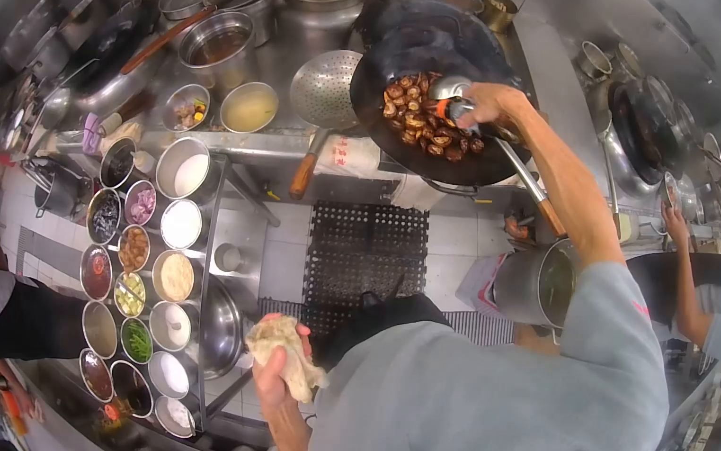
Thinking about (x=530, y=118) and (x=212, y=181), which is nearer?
(x=530, y=118)

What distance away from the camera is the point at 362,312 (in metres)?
1.38

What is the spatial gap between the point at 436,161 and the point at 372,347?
0.42m

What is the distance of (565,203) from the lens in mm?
309

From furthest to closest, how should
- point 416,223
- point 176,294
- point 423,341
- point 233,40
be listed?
point 416,223 > point 233,40 > point 176,294 > point 423,341

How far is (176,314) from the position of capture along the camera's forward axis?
1.949 feet

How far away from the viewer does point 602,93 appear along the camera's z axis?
2.514 feet

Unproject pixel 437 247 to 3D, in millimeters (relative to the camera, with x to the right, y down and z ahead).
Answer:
(395, 117, 1476)

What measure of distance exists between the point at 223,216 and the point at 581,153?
5.186 feet

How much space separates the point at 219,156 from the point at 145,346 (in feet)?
1.83

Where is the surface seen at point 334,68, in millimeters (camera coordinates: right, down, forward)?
(-79, -444, 741)

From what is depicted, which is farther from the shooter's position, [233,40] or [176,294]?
[233,40]

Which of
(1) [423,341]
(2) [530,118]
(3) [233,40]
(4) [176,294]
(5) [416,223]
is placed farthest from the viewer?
(5) [416,223]

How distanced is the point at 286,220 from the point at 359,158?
822 millimetres

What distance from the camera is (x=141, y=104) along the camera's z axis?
2.300ft

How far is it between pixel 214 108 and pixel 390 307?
1167 mm

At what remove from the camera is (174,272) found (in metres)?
0.57

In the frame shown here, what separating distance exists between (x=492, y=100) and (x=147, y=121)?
102.5 cm

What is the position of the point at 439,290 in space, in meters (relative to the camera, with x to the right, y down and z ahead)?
(0.397, 0.336, 1.416)

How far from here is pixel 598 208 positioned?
273 mm

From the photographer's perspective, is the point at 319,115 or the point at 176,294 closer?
the point at 176,294

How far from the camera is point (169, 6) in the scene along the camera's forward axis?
27.15 inches

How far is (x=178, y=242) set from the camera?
56.9cm
